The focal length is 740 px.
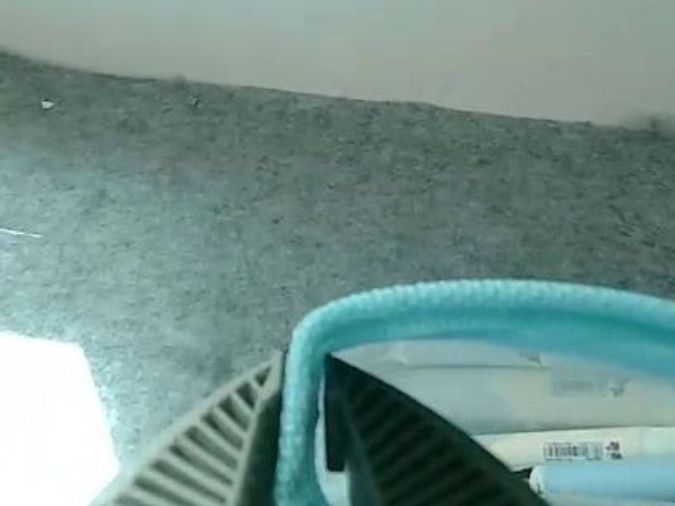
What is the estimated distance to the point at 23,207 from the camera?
462mm

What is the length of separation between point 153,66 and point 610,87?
1.127 feet

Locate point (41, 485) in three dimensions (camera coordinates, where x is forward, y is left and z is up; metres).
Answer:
(0.303, 0.117, -0.093)

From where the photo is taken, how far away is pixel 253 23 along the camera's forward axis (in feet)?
1.79

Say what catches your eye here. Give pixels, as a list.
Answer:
- white tube (588, 444)
- light-blue pen (662, 478)

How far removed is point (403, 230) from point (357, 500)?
333 mm

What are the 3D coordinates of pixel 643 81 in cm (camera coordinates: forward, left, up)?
(49.5, -20.8, 11.7)

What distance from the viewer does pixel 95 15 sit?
573mm

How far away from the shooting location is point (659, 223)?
0.41 metres

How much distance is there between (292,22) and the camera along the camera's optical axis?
1.761 feet

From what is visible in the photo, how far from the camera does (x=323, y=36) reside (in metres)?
0.54

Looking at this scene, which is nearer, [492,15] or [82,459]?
[82,459]

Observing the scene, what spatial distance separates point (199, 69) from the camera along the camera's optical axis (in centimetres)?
57.8

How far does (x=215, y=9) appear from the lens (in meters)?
0.55

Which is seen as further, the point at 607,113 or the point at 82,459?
the point at 607,113

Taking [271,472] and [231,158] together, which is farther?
[231,158]

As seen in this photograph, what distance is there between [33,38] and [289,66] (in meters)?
0.21

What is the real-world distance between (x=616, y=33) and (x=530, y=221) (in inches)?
6.24
